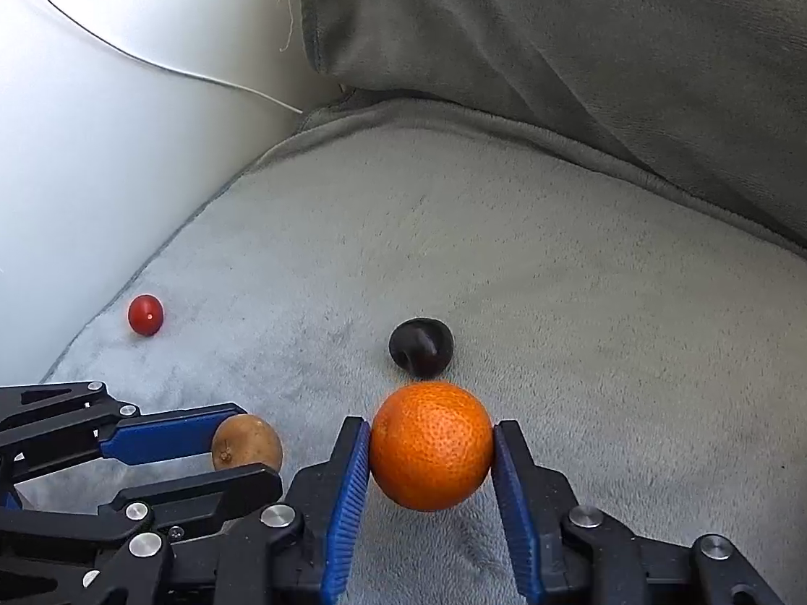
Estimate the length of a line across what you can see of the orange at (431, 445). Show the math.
Physical span ~ 3.6 cm
Edge pixels: (431, 381), (431, 512)
Span in the image = 512 - 381 = 131 px
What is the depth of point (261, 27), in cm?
28.8
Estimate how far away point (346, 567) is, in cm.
7.8
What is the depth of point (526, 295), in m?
0.188
